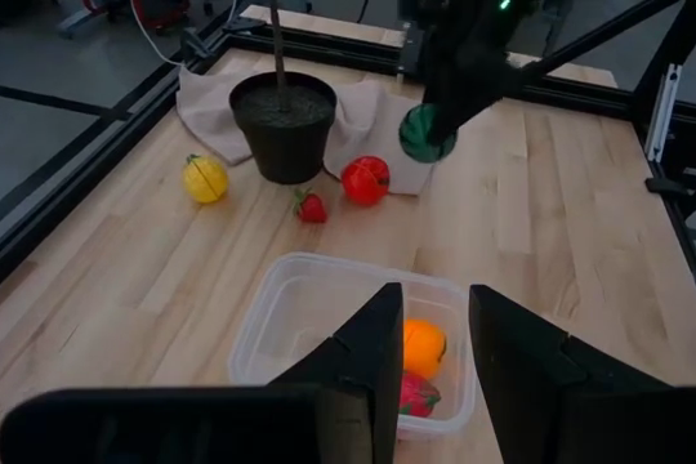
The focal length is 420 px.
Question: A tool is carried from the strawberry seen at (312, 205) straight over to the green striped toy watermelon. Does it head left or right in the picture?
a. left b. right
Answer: b.

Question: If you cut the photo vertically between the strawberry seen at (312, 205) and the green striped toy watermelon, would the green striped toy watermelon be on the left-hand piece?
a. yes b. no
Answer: b.

